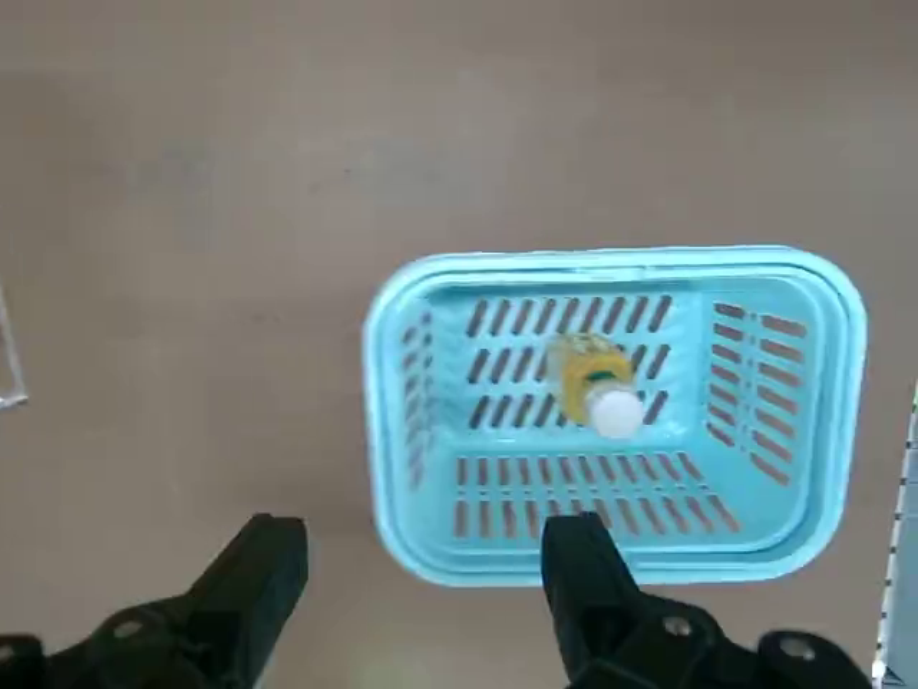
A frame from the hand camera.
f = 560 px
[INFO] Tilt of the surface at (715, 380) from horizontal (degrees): 84
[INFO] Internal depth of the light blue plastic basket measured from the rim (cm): 17.9
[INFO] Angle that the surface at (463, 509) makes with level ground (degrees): 84
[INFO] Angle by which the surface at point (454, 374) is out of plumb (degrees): 85
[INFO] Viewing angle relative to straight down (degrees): 12
